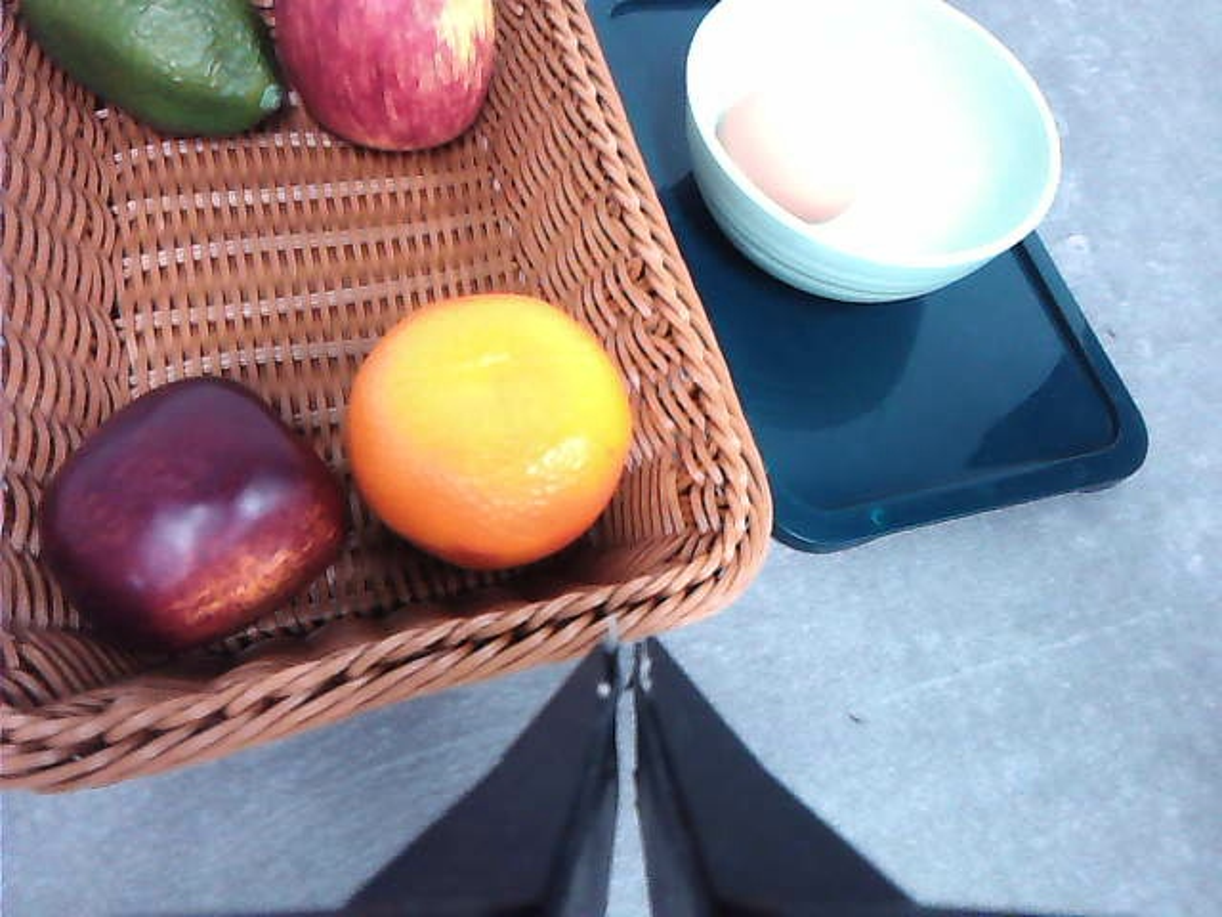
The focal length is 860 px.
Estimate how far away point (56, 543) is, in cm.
19.6
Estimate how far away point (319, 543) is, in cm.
21.5
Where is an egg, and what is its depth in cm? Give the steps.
Location: (791, 138)
Edges: (751, 92), (855, 196)
Size in the image = sqrt((855 - 751)^2 + (196 - 92)^2) = 147 px
True size: about 6.0 cm
Depth = focal length * true size / size in the image = 860 * 6.0 / 147 = 35.1 cm
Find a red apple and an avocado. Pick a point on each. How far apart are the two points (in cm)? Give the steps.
Red apple: at (392, 71), depth: about 27.4 cm
Avocado: at (188, 65), depth: about 27.1 cm
Gap in the image plane: about 6.3 cm
Depth gap = 27.4 - 27.1 = 0.3 cm
Distance = sqrt(gap in the image plane^2 + depth gap^2) = sqrt(6.3^2 + 0.3^2) = 6.3 cm
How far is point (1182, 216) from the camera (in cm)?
40.5
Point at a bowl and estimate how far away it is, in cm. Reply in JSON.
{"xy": [948, 125], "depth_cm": 35.6}
